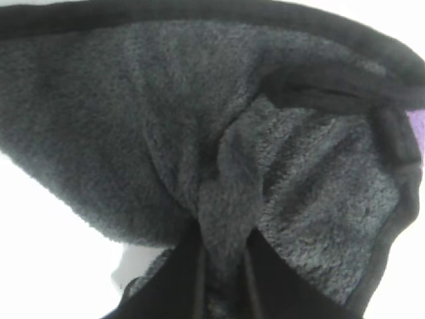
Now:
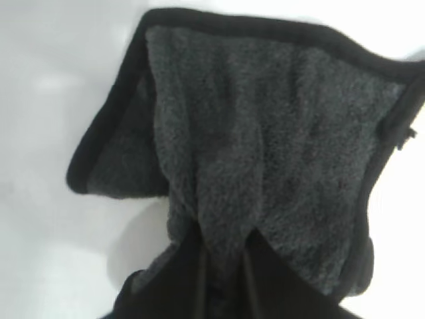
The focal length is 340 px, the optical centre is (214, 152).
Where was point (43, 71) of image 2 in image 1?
out of view
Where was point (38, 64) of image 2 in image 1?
out of view
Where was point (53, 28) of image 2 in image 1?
out of view
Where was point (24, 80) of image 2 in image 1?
out of view
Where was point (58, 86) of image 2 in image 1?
out of view
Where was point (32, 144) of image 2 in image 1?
out of view
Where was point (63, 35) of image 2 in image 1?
out of view
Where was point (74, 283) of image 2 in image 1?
out of view
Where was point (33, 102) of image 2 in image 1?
out of view
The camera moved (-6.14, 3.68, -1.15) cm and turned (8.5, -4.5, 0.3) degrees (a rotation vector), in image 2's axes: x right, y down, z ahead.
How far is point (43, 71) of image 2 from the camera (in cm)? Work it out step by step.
Same point in image 1: out of view, so can't triangulate
Depth ≈ 13.3 cm
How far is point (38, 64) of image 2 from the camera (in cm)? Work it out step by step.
Same point in image 1: out of view, so can't triangulate
Depth ≈ 13.2 cm
